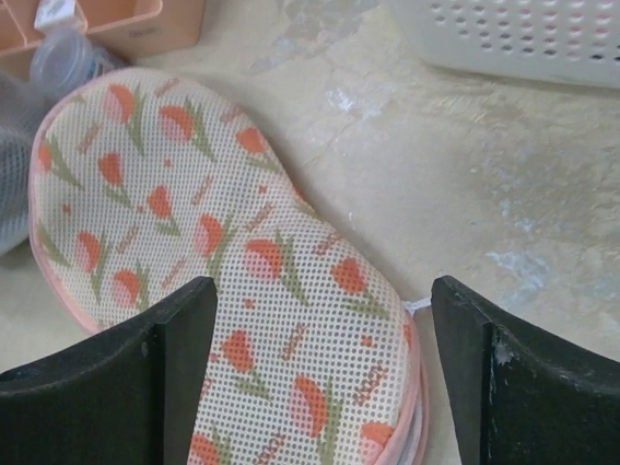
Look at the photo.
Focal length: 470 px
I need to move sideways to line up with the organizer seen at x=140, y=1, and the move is 16.7cm to the left.
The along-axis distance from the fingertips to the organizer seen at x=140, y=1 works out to 34.7cm.
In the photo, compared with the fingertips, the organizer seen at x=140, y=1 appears higher.
